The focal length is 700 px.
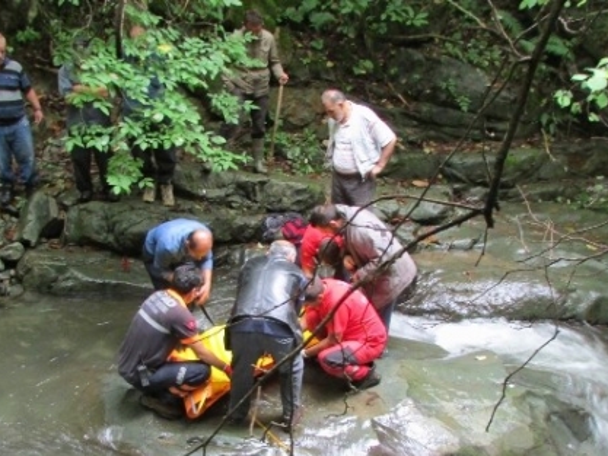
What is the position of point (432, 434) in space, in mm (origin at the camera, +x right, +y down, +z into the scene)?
(904, 1462, 5005)

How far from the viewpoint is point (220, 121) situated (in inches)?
403

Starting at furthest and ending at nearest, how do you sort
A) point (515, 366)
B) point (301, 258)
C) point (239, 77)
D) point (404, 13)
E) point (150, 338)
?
point (404, 13)
point (239, 77)
point (515, 366)
point (301, 258)
point (150, 338)

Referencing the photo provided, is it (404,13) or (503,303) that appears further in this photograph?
(404,13)

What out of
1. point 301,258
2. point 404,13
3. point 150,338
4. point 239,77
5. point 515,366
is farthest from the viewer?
point 404,13

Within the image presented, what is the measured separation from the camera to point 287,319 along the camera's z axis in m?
4.46

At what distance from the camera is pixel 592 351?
7.20 metres

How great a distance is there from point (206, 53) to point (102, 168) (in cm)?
209

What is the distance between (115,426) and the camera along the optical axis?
16.5ft

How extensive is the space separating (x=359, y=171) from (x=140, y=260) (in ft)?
9.45

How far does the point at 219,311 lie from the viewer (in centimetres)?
712

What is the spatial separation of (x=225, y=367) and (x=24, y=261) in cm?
380

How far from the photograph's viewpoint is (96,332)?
22.3 feet

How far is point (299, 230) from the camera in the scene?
6.03 meters

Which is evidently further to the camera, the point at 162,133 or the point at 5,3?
the point at 5,3

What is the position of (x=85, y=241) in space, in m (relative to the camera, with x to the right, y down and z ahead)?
(-2.52, 0.15, 8.01)

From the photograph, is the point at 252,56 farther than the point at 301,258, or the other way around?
the point at 252,56

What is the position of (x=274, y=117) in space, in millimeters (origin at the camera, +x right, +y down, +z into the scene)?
(-439, -1659, 10514)

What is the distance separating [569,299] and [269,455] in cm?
450

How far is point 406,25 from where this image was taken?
1175 centimetres

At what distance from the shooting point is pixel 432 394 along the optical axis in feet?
18.0

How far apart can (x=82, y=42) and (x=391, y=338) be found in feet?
14.2

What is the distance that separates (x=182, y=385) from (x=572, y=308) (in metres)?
4.83
